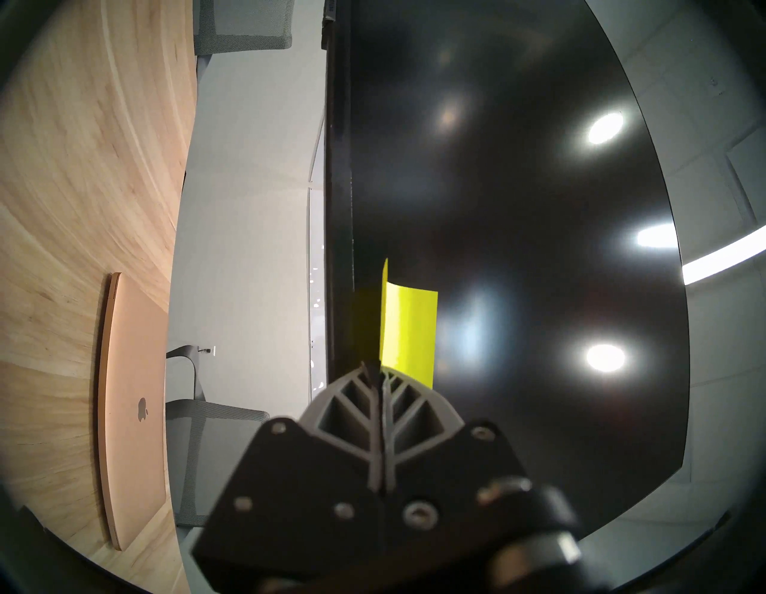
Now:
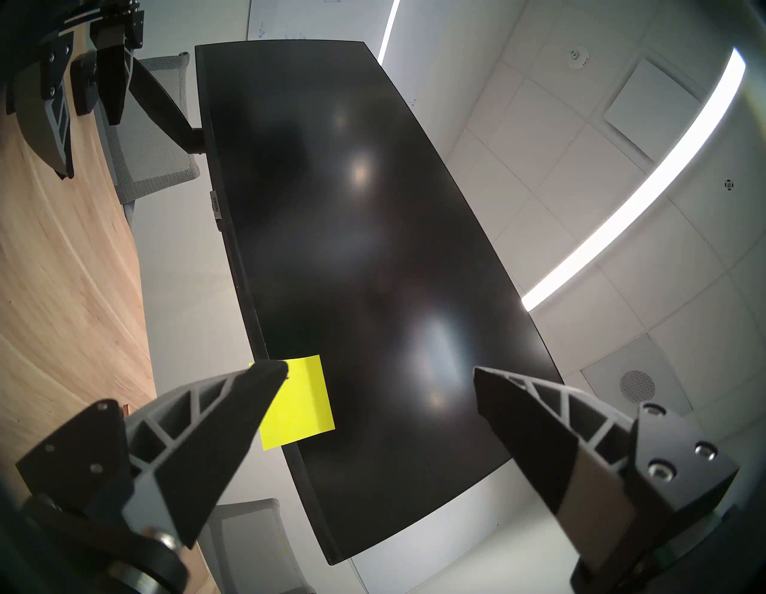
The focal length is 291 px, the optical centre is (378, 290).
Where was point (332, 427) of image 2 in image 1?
hidden
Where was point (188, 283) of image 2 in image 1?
[244, 172]
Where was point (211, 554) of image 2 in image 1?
[183, 451]
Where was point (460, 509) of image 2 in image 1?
hidden
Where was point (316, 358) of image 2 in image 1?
[431, 295]
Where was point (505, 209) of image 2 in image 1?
hidden
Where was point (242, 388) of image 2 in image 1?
on the gripper
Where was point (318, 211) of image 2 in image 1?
[484, 68]
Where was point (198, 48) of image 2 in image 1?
out of view
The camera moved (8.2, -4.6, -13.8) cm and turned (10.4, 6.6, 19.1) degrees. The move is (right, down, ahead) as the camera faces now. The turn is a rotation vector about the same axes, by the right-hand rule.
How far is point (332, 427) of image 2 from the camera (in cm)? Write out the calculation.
Match in image 1: hidden, so can't triangulate
Depth by eye ~ 28.4 cm
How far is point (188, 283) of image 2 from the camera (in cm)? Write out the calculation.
Match in image 1: (244, 172)
Lens distortion: too large to triangulate
Depth by eye ~ 253.4 cm
